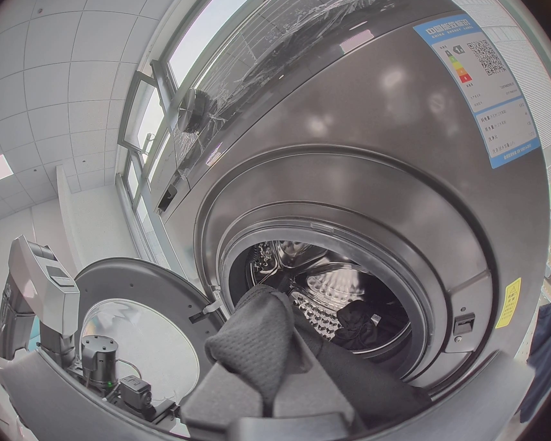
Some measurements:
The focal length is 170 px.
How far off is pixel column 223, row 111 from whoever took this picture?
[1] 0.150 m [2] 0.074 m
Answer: 1
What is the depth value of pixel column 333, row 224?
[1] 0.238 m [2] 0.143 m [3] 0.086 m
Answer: 2
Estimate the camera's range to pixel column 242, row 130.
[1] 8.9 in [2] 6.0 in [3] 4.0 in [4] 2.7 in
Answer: 2
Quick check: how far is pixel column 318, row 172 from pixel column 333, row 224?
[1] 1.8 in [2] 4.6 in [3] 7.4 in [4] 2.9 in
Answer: 1
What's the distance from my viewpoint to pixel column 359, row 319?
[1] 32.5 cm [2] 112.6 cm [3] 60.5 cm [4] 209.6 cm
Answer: 1
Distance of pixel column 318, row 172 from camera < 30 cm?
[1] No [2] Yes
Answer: 2
